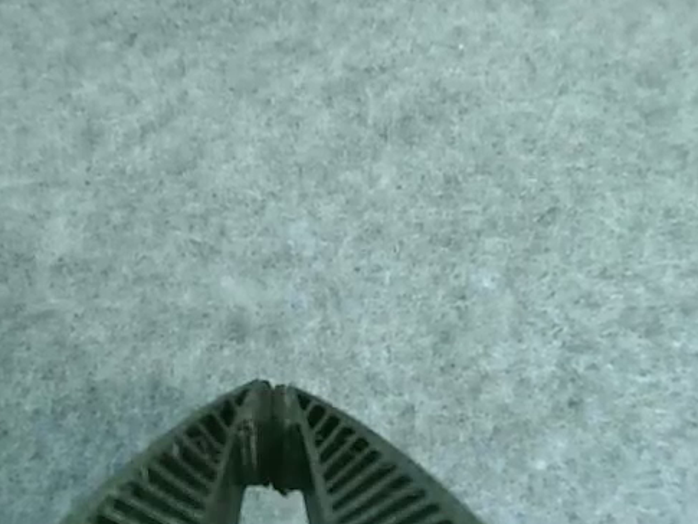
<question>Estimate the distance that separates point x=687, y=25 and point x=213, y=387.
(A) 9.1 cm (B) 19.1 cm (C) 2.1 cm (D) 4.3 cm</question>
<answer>(B) 19.1 cm</answer>
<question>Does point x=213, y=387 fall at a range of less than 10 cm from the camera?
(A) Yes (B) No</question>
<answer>(B) No</answer>
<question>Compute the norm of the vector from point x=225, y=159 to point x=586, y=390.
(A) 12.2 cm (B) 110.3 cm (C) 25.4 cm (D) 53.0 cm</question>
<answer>(A) 12.2 cm</answer>
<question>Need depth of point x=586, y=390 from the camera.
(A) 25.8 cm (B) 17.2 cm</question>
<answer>(B) 17.2 cm</answer>
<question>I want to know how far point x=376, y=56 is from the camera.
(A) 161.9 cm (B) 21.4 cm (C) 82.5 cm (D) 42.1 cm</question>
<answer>(B) 21.4 cm</answer>
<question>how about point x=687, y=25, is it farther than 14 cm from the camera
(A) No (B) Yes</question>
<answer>(B) Yes</answer>
